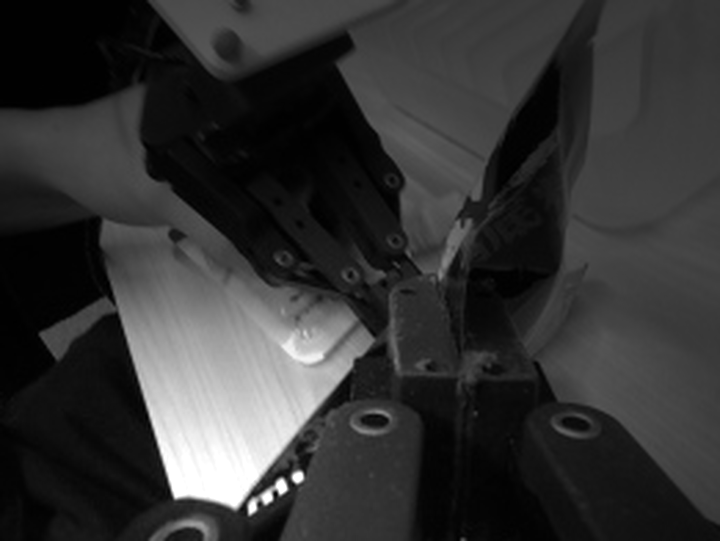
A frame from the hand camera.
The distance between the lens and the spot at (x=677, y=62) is 0.17 m.
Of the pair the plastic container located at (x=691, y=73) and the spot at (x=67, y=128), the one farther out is the spot at (x=67, y=128).
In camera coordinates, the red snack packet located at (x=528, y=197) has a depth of 0.10 m.
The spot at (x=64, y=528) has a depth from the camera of 0.30 m.
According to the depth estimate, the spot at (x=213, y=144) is 0.19 m from the camera.
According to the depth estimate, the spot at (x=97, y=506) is 0.31 m from the camera.
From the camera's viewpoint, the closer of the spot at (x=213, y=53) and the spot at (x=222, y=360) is the spot at (x=213, y=53).
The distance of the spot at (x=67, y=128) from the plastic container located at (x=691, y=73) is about 0.23 m.
